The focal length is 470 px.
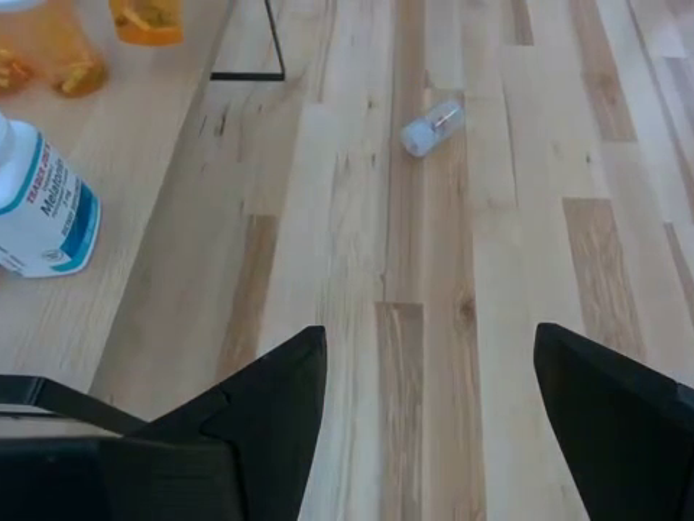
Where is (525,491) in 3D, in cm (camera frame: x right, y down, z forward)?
(12.3, 16.0, 31.1)

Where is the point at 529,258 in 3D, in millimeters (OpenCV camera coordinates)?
(161, -2, 401)

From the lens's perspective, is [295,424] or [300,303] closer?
[295,424]

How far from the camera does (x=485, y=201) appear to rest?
434mm

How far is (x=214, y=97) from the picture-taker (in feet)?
1.74

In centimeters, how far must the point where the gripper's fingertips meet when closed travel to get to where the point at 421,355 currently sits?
26.6

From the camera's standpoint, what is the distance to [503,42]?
21.61 inches

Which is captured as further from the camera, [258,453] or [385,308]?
[385,308]

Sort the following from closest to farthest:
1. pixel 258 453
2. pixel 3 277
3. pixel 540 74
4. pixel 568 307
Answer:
pixel 258 453 < pixel 3 277 < pixel 568 307 < pixel 540 74

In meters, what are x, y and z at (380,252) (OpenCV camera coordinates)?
(0.031, -0.007, 0.415)

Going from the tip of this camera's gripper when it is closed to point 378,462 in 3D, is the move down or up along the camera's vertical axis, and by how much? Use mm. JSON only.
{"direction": "down", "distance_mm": 123}

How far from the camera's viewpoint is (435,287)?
15.52 inches

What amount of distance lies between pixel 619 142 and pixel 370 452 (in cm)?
39.0

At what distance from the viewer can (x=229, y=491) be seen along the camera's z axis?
0.195ft

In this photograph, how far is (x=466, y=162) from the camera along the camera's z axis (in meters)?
0.46

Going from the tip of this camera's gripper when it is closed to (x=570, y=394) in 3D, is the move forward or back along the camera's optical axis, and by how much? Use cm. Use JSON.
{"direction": "back", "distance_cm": 2.3}

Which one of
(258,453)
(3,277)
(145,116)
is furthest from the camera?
(145,116)

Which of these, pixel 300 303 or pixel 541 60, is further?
pixel 541 60

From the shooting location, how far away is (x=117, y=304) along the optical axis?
0.24 meters

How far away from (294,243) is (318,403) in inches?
13.13

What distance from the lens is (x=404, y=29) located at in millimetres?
571

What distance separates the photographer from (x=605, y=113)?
0.48 meters

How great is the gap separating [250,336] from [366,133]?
0.785 feet

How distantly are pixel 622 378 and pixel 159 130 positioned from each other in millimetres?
293

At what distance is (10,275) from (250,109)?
0.32 metres

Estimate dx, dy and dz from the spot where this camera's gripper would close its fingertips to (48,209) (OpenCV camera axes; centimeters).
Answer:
(-15.3, -4.3, 11.3)

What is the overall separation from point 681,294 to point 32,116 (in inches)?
19.65
